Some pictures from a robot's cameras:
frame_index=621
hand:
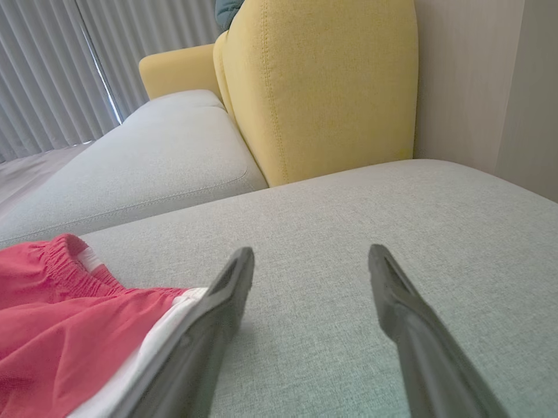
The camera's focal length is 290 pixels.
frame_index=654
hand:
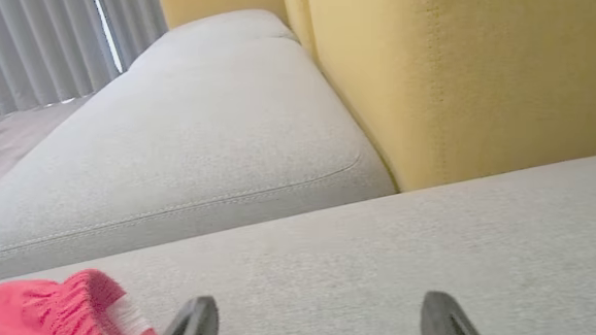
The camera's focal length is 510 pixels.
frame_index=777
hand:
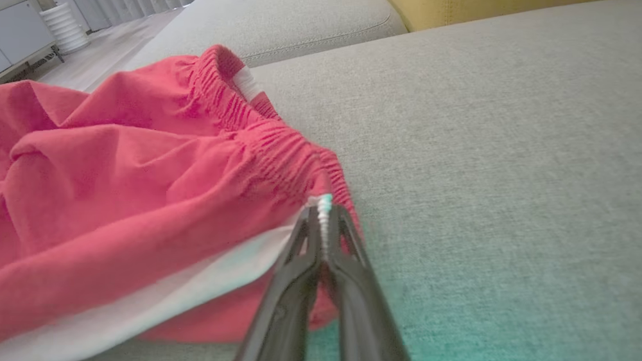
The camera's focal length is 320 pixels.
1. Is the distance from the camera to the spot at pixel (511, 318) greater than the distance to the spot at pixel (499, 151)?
No.
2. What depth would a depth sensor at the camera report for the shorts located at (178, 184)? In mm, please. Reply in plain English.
Looks like 124 mm.
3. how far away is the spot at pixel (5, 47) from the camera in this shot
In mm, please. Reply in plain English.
That's 2084 mm.
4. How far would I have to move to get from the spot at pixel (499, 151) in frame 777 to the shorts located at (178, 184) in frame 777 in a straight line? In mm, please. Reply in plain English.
It's about 152 mm.
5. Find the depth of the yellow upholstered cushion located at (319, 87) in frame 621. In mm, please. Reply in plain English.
Its depth is about 489 mm.
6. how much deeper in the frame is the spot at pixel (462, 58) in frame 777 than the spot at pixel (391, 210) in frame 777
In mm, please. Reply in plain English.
It's 101 mm farther away.
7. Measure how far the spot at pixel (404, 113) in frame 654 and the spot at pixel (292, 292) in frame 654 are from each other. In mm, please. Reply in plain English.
Roughly 328 mm.
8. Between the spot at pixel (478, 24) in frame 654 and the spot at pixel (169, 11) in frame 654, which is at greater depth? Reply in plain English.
The spot at pixel (169, 11) in frame 654 is farther.
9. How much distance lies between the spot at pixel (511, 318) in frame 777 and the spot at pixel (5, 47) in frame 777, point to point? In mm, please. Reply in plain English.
3119 mm or so.
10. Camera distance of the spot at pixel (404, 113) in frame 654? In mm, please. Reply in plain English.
I'd estimate 551 mm.
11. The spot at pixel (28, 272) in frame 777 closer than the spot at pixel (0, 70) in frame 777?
Yes.
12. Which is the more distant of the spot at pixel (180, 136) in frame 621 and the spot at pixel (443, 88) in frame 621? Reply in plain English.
The spot at pixel (180, 136) in frame 621 sits farther back.
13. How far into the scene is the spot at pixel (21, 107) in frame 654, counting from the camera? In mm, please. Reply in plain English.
It's about 3658 mm away.
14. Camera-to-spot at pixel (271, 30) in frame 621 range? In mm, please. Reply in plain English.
Approximately 460 mm.
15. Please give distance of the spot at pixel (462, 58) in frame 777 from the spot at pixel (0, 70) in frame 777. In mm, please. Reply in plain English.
2933 mm or so.
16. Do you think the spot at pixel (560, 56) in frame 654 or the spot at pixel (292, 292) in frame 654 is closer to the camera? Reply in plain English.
The spot at pixel (292, 292) in frame 654 is nearer the lens.
